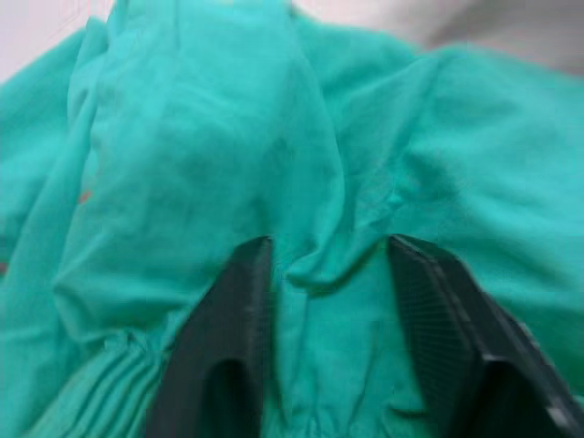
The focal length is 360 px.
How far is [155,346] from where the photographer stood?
0.275 feet

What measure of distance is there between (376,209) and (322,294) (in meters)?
0.028

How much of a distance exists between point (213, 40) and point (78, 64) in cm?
5.5

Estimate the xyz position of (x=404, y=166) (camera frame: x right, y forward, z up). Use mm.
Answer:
(32, 101, 14)

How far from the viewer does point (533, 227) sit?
0.266 ft

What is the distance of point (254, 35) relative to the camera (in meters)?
0.104

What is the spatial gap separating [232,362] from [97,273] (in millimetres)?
45

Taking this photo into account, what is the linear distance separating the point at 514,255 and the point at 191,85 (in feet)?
0.295

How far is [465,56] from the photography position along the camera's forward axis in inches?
3.98

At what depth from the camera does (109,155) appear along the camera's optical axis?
8.9 cm

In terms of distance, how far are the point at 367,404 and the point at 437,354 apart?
0.023m

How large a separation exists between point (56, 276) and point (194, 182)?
4.5cm

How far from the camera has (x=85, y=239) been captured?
0.086 metres

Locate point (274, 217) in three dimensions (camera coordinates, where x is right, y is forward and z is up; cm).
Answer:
(-0.5, 9.9, 0.0)

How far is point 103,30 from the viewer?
4.92 inches

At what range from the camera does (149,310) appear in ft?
0.282

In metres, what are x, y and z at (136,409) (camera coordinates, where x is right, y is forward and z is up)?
(-0.032, 0.073, -0.040)

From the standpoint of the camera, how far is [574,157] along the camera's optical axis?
8.7cm
